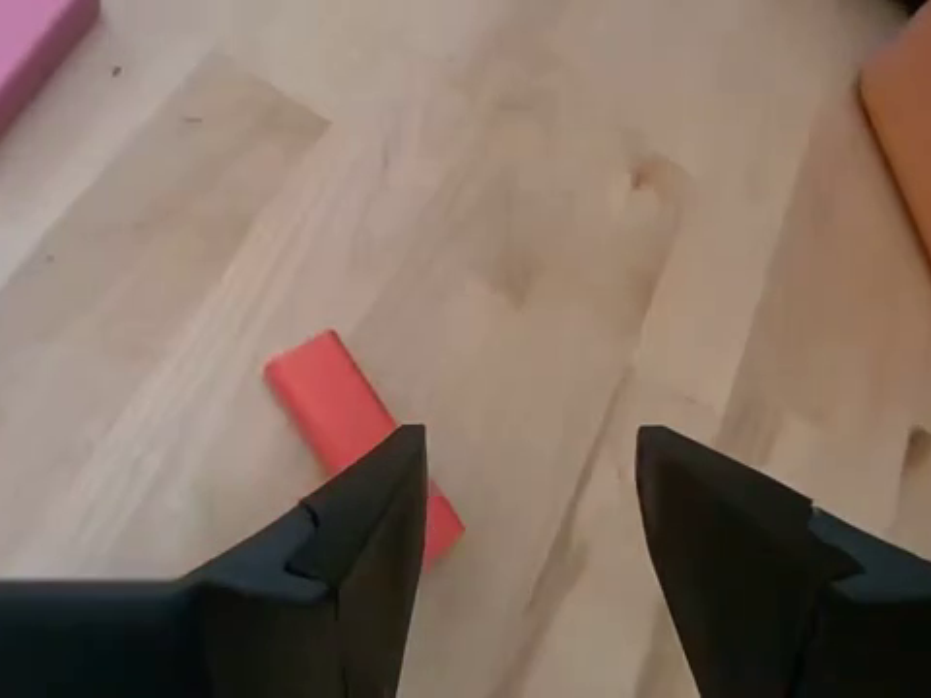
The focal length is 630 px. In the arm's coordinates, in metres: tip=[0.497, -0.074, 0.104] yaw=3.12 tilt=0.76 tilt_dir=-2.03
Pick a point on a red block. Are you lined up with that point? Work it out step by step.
Red block: pixel (352, 421)
Spot straight below the gripper: (384, 511)
Gap right in the image ≈ -0.014 m
Gap up in the image ≈ 0.025 m
Image right, in the arm's axes = (cos(yaw), sin(yaw)) = (cos(3.12), sin(3.12)) = (-1.000, 0.022)
Image up, in the arm's axes = (-sin(yaw), cos(yaw)) = (-0.022, -1.000)
Move = gap right * image right + gap up * image up = -0.014 * (-1.000, 0.022) + 0.025 * (-0.022, -1.000) = (0.013, -0.025) m
Target = tip + move = (0.497, -0.074) + (0.013, -0.025) = (0.510, -0.099) m
Length of the move = sqrt(0.013^2 + (-0.025)^2) = 0.028 m
Lined up (within 0.02 m)? 0.028 >= 0.02, so no
